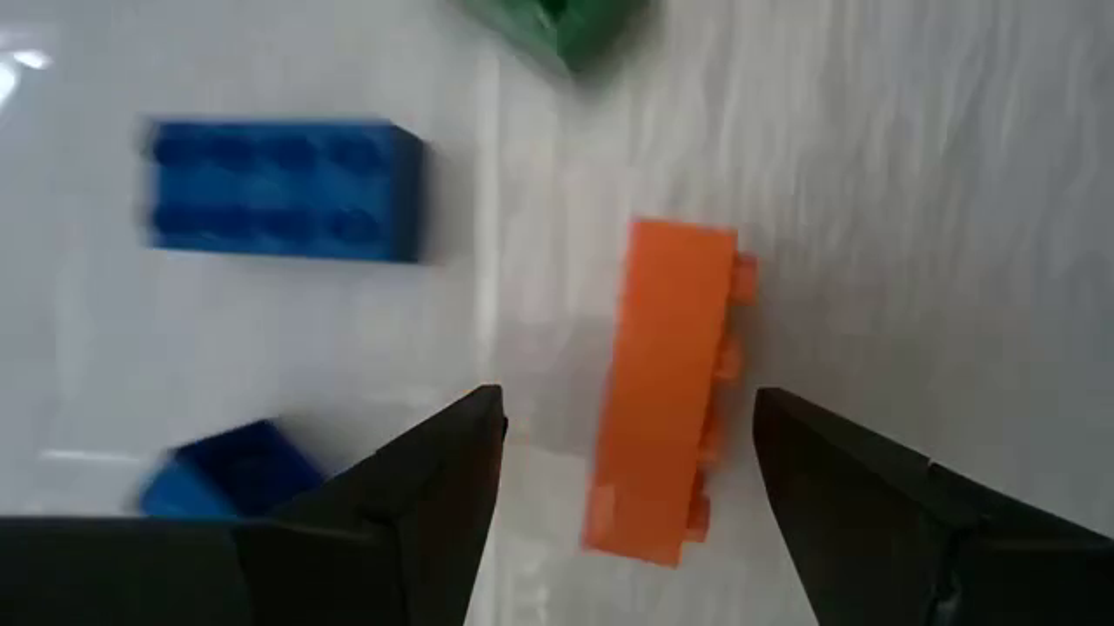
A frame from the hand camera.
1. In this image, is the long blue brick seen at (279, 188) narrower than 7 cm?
Yes.
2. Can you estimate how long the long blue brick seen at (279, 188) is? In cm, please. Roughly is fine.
7 cm.
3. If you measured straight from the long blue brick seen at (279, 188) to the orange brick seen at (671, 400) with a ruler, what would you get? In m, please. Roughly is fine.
0.10 m.
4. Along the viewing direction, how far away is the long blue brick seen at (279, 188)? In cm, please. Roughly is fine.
13 cm.
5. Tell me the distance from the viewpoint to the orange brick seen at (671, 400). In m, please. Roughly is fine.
0.10 m.
